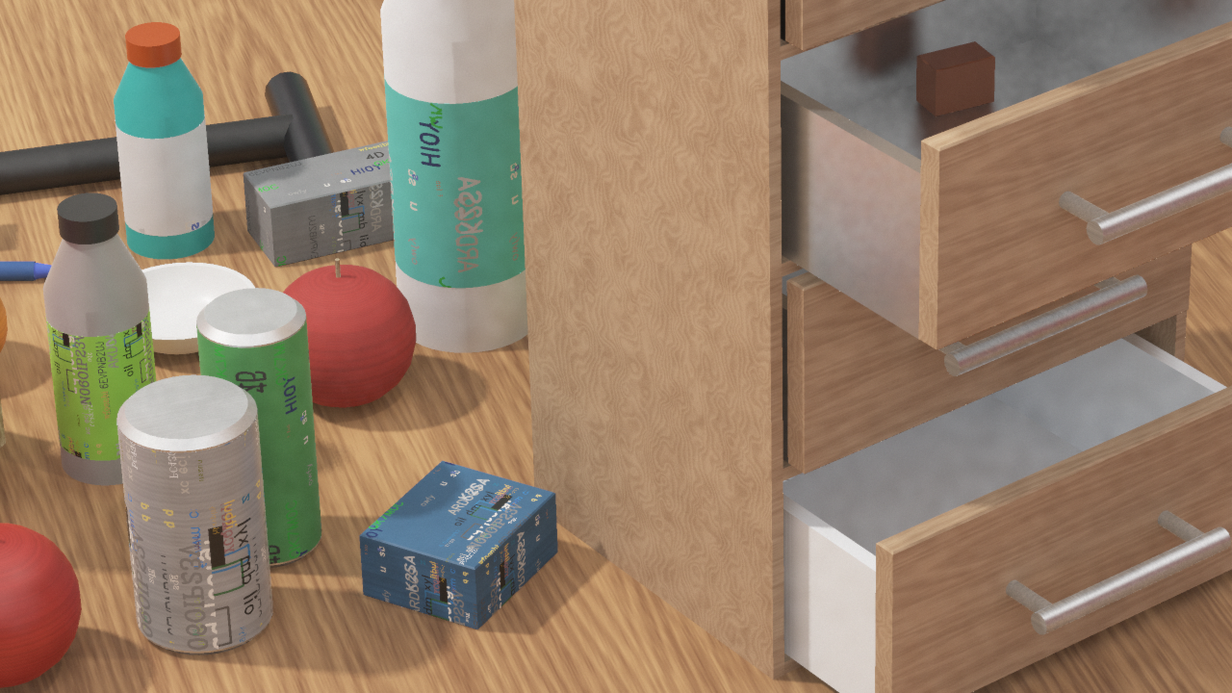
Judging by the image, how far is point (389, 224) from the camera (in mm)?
2388

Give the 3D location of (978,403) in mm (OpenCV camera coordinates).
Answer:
(188, 30, 2209)

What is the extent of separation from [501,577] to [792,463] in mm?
183

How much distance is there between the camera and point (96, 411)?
2.158 metres

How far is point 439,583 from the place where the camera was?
2.057 meters

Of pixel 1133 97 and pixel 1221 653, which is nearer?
pixel 1133 97

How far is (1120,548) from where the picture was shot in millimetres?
2014

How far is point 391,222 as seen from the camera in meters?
2.388

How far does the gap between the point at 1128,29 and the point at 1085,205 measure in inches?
8.50

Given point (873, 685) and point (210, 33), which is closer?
point (873, 685)

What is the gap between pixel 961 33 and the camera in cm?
205.4

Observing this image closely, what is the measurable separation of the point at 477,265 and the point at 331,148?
219 mm

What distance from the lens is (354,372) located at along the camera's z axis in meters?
2.202

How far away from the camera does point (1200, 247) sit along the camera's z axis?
93.07 inches

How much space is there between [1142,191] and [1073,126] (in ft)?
0.203

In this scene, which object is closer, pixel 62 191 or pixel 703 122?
pixel 703 122

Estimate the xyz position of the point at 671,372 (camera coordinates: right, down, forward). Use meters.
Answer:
(0.026, 0.012, 2.002)
